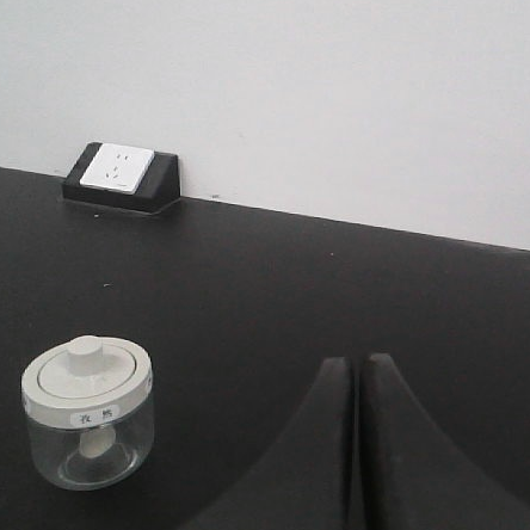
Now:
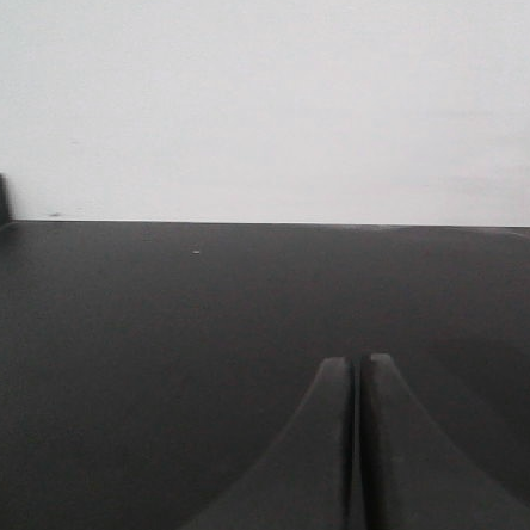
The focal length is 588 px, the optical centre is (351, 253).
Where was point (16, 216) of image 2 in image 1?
[183, 194]
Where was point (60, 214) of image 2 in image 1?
[220, 196]
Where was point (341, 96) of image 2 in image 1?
[491, 119]
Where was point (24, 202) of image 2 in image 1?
[192, 182]
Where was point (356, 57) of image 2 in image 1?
[512, 84]
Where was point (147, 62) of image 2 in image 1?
[313, 71]
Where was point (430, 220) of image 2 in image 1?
out of view
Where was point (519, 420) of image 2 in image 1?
out of view
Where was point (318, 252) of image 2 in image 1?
[443, 271]
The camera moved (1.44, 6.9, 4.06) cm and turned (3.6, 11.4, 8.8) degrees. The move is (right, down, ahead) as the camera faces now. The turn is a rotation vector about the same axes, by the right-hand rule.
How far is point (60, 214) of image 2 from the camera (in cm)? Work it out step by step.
Match in image 1: (220, 196)
Lens distortion: small
Without the rotation = (220, 196) rotated by (-3.6, -11.4, -8.8) degrees = (86, 262)
Disparity in y = 262 - 214 = 48 px
Pixels from centre = 262 - 253 = 9 px
Depth = (focal length * move down - pixels from centre * move ahead) / disparity = (588 * 6.9 - 9 * 4.06) / 48 = (4057.2 - 36.54) / 48 = 4020.66 / 48 = 83.8 cm
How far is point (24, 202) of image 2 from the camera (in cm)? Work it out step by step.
Match in image 1: (192, 182)
Lens distortion: small
Without the rotation = (192, 182) rotated by (-3.6, -11.4, -8.8) degrees = (52, 251)
Disparity in y = 251 - 202 = 49 px
Pixels from centre = 251 - 253 = -2 px
Depth = (focal length * move down - pixels from centre * move ahead) / disparity = (588 * 6.9 - (-2) * 4.06) / 49 = (4057.2 - (-8.12)) / 49 = 4065.32 / 49 = 83.0 cm
